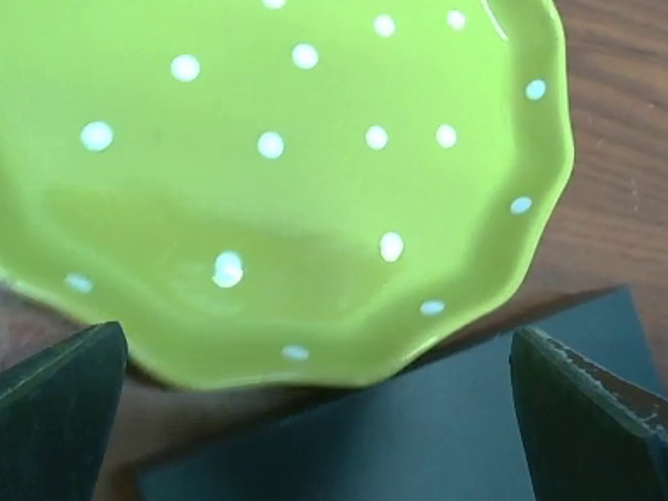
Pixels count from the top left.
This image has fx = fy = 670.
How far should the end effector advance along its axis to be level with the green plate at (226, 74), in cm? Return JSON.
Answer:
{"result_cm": 8.3}
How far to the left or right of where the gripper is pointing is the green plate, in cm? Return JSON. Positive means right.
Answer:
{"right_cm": -2.8}
